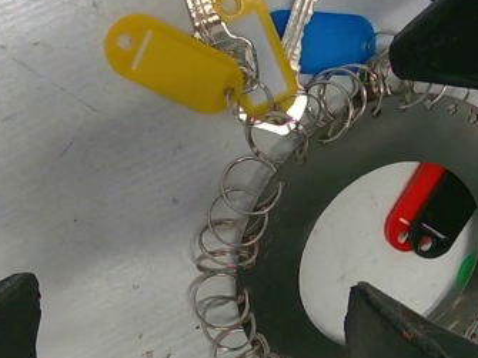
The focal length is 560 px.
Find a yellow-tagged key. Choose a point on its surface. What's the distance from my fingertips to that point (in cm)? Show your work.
Where the fingertips would meet: at (189, 290), depth ≈ 14.9 cm
Yellow-tagged key: at (149, 52), depth ≈ 18.7 cm
Forward = object depth - fingertip depth = 18.7 - 14.9 = 3.8 cm
Right of the fingertips ≈ -1.5 cm
Down from the fingertips ≈ -7.5 cm
Distance = sqrt(forward^2 + right^2 + down^2) = sqrt(3.8^2 + (-1.5)^2 + (-7.5)^2) = 8.5 cm
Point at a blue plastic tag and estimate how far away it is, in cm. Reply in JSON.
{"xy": [340, 40], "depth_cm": 20.5}
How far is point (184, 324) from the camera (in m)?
0.226
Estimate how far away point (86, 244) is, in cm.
20.4
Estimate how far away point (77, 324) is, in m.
0.212
